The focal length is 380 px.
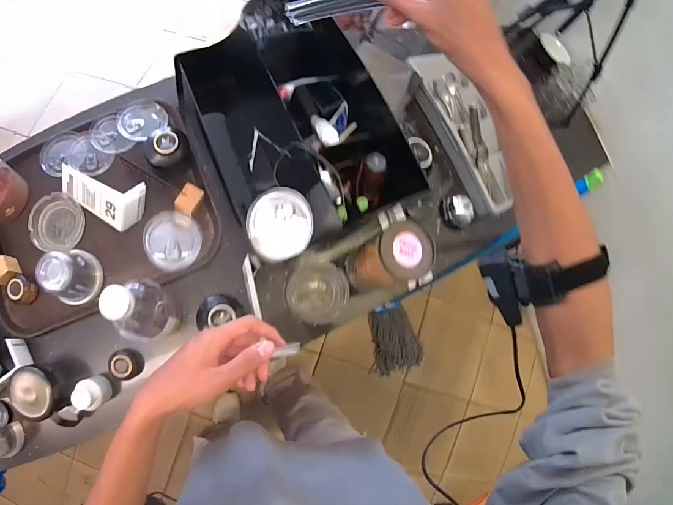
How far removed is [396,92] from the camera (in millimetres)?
839

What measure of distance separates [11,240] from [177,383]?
51.0 centimetres

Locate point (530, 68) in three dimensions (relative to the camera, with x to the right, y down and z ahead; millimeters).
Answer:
(715, -651, 1107)

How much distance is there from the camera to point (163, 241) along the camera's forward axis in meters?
0.579

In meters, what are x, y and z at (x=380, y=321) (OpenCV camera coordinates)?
(0.195, 0.299, 1.630)

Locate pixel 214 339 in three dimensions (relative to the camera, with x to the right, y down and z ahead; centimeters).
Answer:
(-11.4, 8.2, 33.5)

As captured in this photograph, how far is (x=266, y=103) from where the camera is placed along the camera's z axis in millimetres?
692

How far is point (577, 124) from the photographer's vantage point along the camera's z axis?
1.268 metres

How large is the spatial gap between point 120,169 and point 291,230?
0.338m

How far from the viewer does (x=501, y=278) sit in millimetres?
331

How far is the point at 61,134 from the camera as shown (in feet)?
1.865

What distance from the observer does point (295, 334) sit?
0.673 m

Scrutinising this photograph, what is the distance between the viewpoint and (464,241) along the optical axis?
872 mm

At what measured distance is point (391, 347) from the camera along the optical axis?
1.634m

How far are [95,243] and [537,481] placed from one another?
2.267 ft
